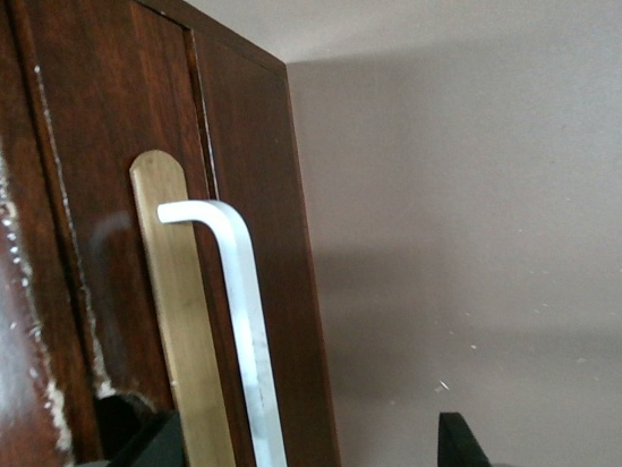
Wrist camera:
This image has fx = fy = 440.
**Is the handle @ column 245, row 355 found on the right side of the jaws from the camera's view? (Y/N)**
N

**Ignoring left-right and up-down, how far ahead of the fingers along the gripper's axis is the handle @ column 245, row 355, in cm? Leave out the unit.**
0.8

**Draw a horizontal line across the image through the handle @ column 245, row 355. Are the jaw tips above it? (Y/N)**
N

